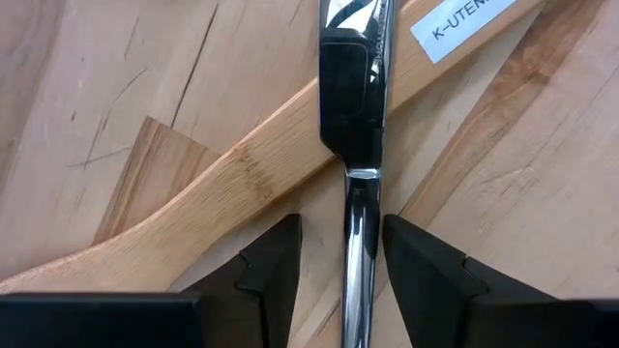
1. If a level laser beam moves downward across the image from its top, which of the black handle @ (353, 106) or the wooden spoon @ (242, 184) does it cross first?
the black handle
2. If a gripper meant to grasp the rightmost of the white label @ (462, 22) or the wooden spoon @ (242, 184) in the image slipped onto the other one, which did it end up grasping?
the wooden spoon
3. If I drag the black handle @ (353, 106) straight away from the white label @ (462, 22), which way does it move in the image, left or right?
left
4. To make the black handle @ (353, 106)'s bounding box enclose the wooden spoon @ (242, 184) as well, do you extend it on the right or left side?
left
